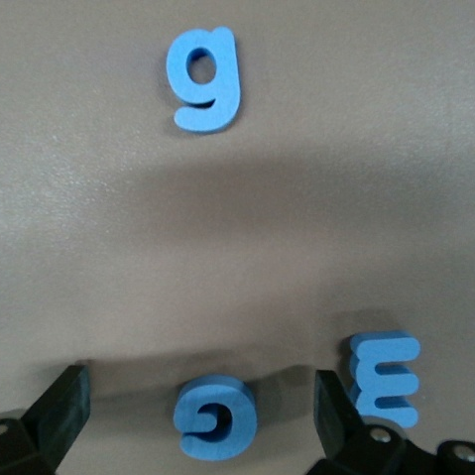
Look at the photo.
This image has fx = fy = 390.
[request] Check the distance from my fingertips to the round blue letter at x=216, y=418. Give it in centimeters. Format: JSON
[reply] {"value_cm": 2}
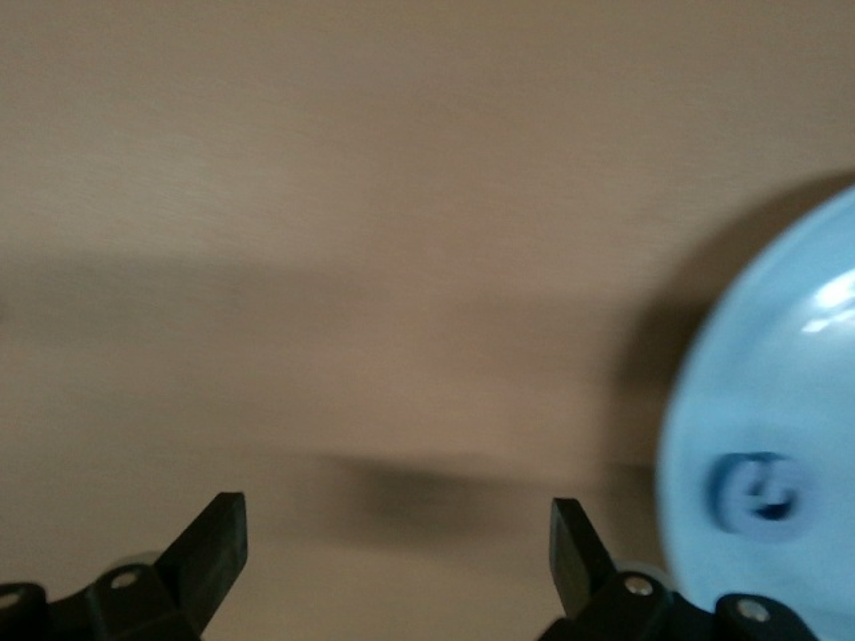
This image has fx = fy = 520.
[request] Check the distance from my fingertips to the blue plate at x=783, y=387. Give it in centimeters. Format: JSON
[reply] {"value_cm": 14}
